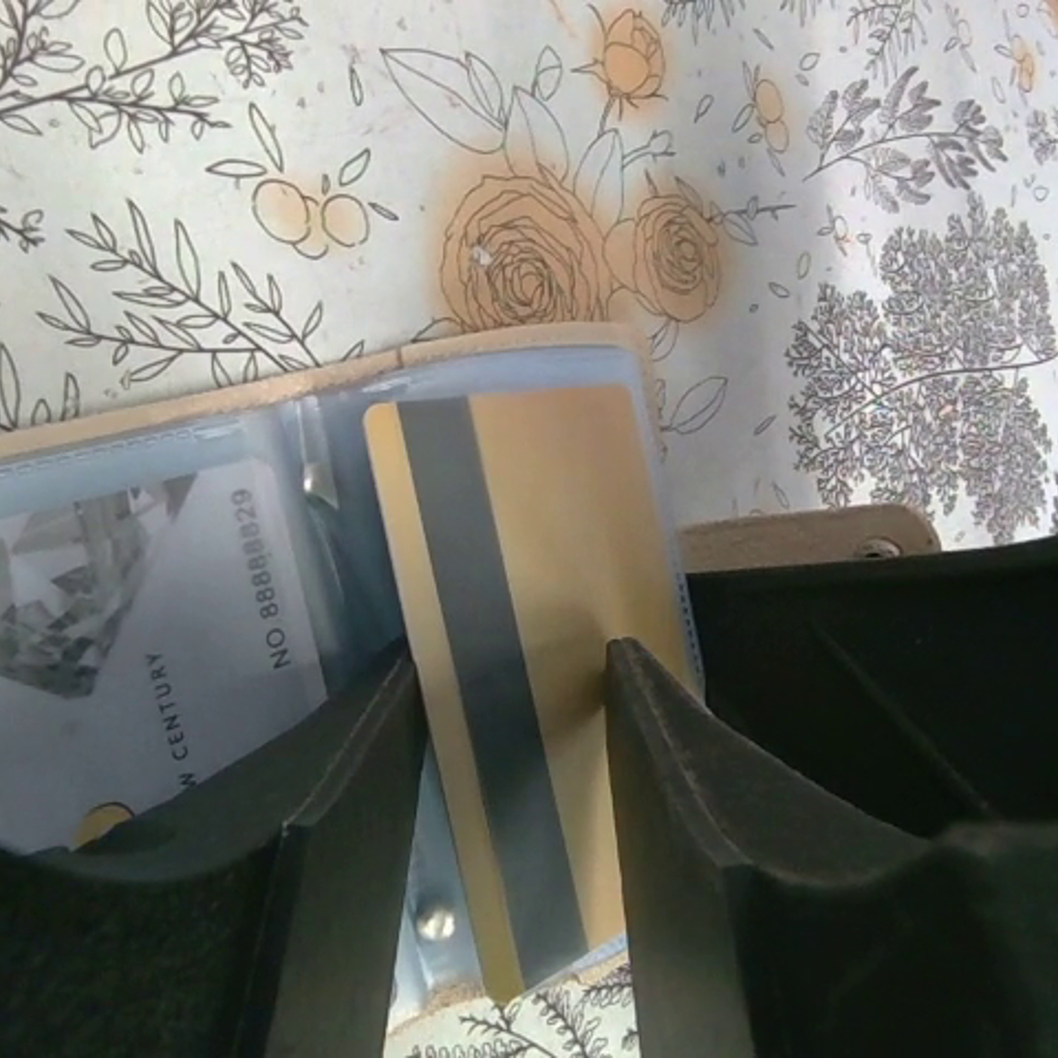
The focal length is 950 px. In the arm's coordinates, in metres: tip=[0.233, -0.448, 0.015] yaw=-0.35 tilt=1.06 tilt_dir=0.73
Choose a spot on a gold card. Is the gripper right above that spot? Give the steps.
Gold card: at (530, 497)
Going straight down, the gripper lands at: (518, 657)
Gap right in the picture ≈ -0.002 m
Gap up in the picture ≈ 0.025 m
Picture right, in the arm's axes = (cos(yaw), sin(yaw)) = (cos(-0.35), sin(-0.35)) = (0.939, -0.343)
Picture up, in the arm's axes = (-sin(yaw), cos(yaw)) = (0.343, 0.939)
Move = gap right × picture right + gap up × picture up = -0.002 × (0.939, -0.343) + 0.025 × (0.343, 0.939) = (0.007, 0.024) m
Goal = tip + move = (0.233, -0.448) + (0.007, 0.024) = (0.240, -0.424) m
Length of the move = √(0.007² + 0.024²) = 0.025 m
Lined up (within 0.02 m)? 0.025 ≥ 0.02, so no
